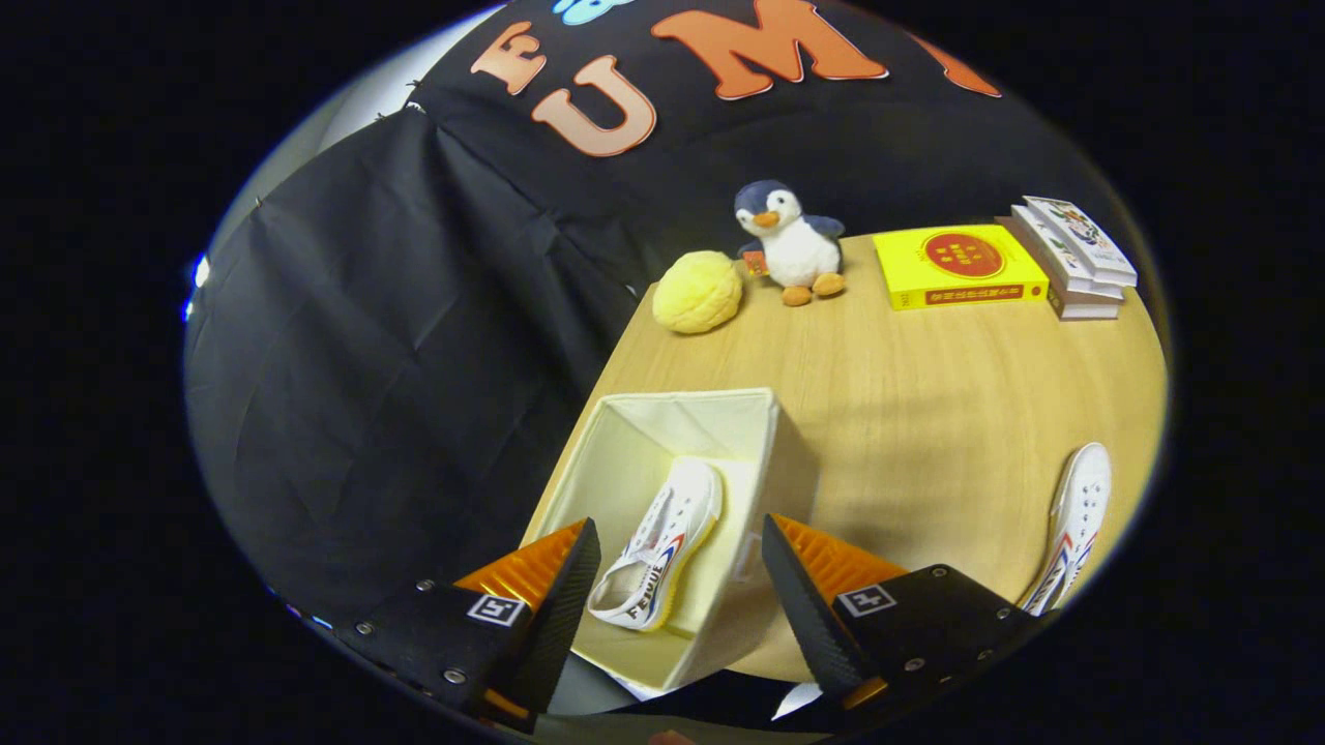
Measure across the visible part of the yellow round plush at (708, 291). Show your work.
Physical size ≈ 14.3 cm
Endpoints: (655, 291), (741, 291)
Apparent size = 741 - 655 = 86 px
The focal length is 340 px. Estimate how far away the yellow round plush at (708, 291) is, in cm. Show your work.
Distance = focal length × physical size / apparent size = 340 × 14.3 / 86 = 56.5 cm
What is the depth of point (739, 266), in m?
0.646
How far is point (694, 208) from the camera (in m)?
0.729
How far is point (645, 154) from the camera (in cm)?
61.4
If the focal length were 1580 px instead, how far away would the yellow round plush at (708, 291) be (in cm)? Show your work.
Distance = focal length × physical size / apparent size = 1580 × 14.3 / 86 = 262.7 cm
